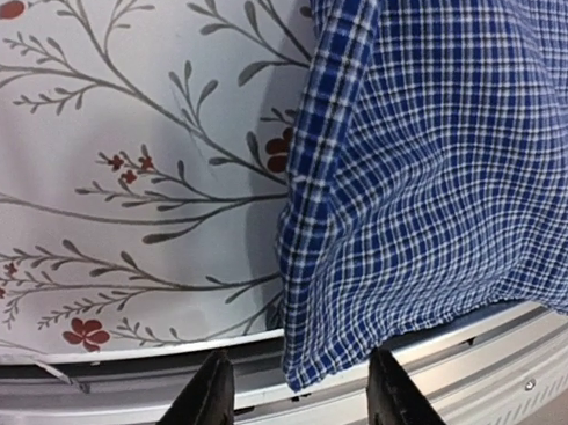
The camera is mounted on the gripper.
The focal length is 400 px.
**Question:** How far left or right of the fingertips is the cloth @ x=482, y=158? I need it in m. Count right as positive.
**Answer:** 0.070

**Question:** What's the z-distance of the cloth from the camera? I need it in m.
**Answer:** 0.142

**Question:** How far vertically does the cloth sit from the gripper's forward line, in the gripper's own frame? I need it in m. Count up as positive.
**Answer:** 0.029

